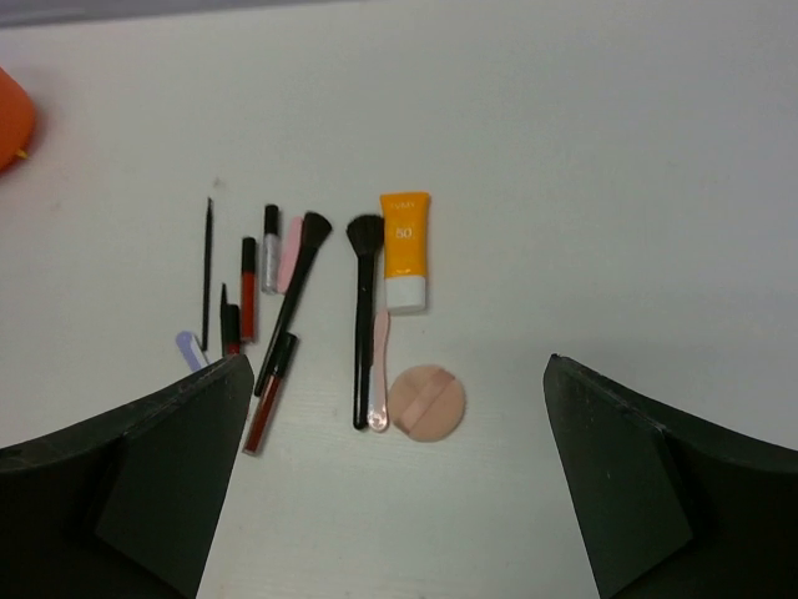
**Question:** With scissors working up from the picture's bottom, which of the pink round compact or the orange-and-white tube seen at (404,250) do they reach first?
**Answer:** the pink round compact

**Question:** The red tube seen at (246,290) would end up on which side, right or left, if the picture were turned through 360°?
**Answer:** left

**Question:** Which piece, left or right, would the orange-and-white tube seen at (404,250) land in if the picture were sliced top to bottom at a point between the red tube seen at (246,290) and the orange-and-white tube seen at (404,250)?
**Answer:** right

